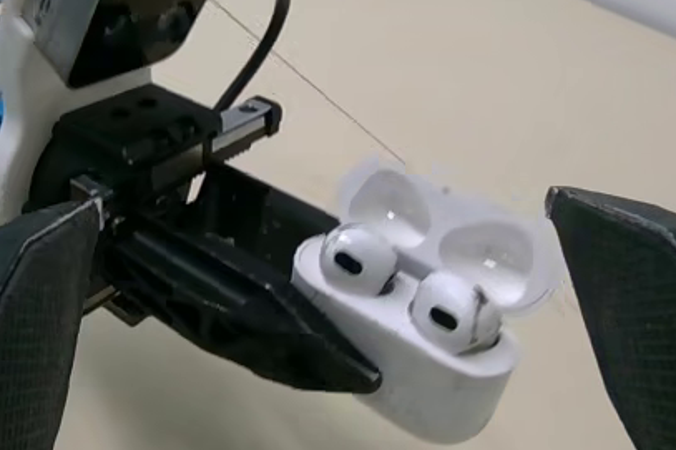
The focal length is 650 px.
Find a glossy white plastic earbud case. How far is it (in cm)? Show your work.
Pixel: (417, 276)
Edge pixels: (309, 239), (518, 347)
Size in the image = sqrt((518 - 309)^2 + (347 - 239)^2) = 235 px
Real size ≈ 5.1 cm
Depth = focal length * real size / size in the image = 650 * 5.1 / 235 = 14.1 cm
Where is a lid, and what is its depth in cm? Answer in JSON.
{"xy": [440, 229], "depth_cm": 14.5}
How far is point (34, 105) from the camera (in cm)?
17.1
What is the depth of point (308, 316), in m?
0.137
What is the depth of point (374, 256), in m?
0.136
